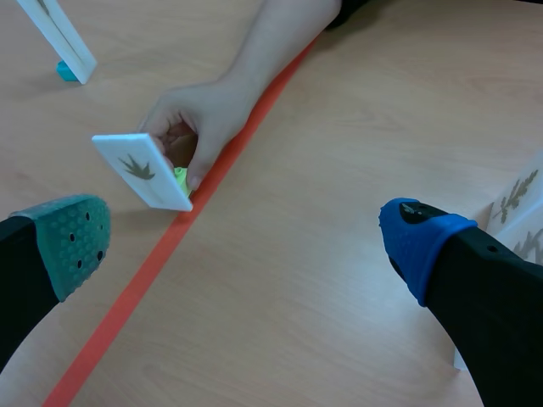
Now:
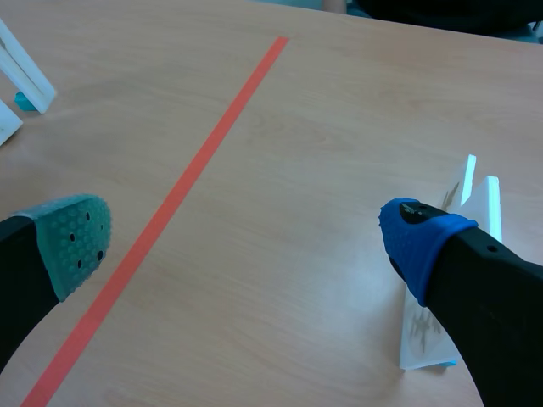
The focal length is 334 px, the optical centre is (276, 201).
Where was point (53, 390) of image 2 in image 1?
[95, 361]
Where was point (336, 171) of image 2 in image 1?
[386, 154]
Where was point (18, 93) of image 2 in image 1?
[60, 62]
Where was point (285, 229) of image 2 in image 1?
[331, 213]
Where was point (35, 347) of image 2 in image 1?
[77, 317]
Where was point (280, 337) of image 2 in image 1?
[325, 325]
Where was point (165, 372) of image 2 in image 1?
[205, 353]
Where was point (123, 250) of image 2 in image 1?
[163, 226]
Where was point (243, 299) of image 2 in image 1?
[286, 284]
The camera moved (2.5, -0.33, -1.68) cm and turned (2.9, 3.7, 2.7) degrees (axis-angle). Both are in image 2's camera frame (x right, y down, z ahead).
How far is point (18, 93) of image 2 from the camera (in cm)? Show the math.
In image 1: (60, 62)
Lens distortion: too large to triangulate
Depth ~ 46.2 cm
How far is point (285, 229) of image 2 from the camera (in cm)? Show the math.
In image 1: (331, 213)
Lens distortion: small
With the camera's turn undone = (331, 213) rotated by (-2.9, -3.7, -2.7) degrees = (310, 228)
Disparity in x = 310 - 285 = 25 px
Pixels from centre = 310 - 276 = 34 px
Depth = (focal length * move right - pixels from centre * move ahead) / disparity = (334 * 2.5 - 34 * (-1.68)) / 25 = (835 - (-57.12)) / 25 = 892.12 / 25 = 35.7 cm
